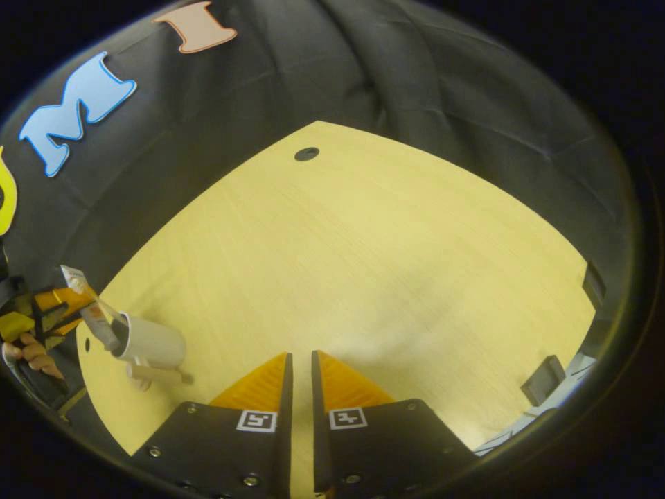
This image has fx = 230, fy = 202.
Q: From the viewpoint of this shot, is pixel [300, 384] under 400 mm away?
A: yes
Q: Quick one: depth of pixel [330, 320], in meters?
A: 0.240 m
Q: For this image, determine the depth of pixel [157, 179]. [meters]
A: 0.416 m
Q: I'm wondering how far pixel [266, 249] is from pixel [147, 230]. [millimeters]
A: 436 mm
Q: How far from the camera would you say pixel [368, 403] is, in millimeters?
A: 82 mm
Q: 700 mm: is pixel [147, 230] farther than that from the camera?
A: no
